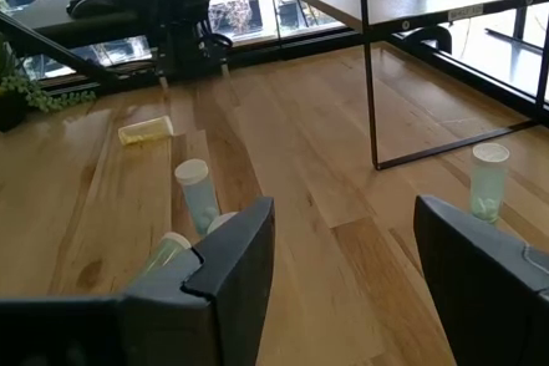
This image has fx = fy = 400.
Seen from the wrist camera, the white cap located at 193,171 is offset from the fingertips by 11.0 cm to the left.
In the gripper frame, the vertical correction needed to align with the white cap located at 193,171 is 8.3 cm down.
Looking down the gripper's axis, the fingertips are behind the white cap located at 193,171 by 20.6 cm.
